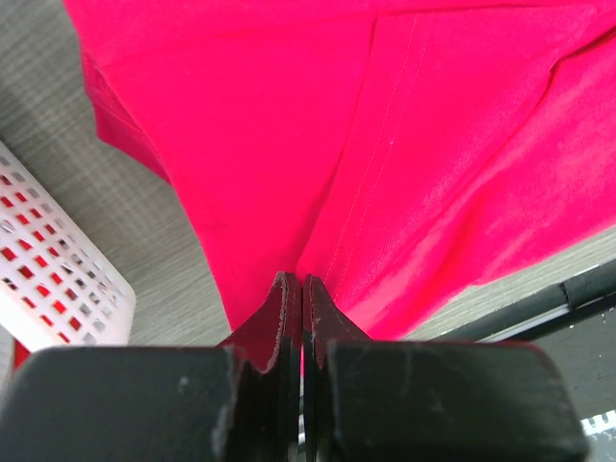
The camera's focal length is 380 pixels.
farther one between the point at (137, 144) and the point at (190, 21): point at (137, 144)
farther from viewpoint the point at (43, 157) vs the point at (359, 94): point at (43, 157)
farther of the point at (92, 134) and the point at (171, 67): point at (92, 134)
depth reading for the point at (368, 93) (m): 0.183
